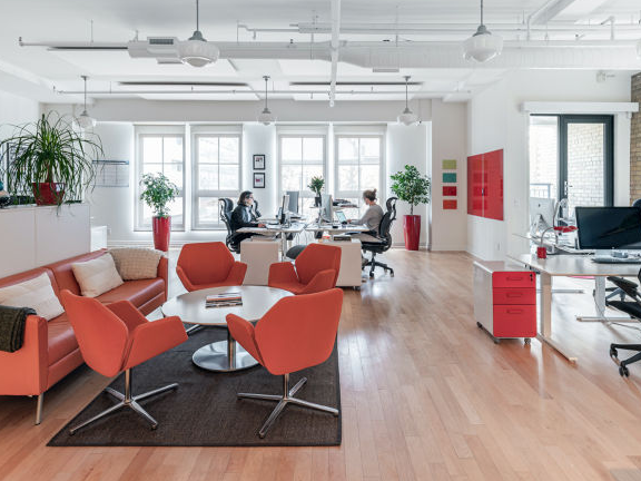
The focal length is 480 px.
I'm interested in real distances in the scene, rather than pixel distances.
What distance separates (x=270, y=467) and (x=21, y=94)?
10139 mm

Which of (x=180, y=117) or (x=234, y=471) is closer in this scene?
(x=234, y=471)

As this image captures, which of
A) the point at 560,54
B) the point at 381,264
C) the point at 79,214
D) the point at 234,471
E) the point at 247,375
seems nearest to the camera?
the point at 234,471

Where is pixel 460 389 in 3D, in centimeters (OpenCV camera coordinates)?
(101, 108, 349)

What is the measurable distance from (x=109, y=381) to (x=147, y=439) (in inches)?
41.7

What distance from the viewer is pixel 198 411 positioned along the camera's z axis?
3118 millimetres

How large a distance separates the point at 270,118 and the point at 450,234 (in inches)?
187

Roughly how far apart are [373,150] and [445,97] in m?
2.08

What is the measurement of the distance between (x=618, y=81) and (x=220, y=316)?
334 inches

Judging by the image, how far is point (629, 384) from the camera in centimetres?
354

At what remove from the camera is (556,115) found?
849 cm

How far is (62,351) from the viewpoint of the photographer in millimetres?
3173

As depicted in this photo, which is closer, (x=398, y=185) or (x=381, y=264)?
(x=381, y=264)

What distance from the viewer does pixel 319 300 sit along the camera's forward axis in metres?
2.86

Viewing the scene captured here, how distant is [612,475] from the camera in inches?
95.9

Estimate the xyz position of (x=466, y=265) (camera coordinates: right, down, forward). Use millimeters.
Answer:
(2687, 459, 8820)

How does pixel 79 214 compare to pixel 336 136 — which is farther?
pixel 336 136

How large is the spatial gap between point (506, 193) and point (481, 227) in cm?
157

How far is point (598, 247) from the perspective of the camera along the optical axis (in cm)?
453

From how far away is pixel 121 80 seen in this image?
8916 millimetres

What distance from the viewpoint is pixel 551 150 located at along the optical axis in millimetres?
8863

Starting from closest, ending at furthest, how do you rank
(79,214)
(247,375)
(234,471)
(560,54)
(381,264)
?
(234,471) < (247,375) < (79,214) < (560,54) < (381,264)

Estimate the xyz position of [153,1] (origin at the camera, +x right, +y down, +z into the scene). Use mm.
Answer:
(-1885, -2685, 5321)
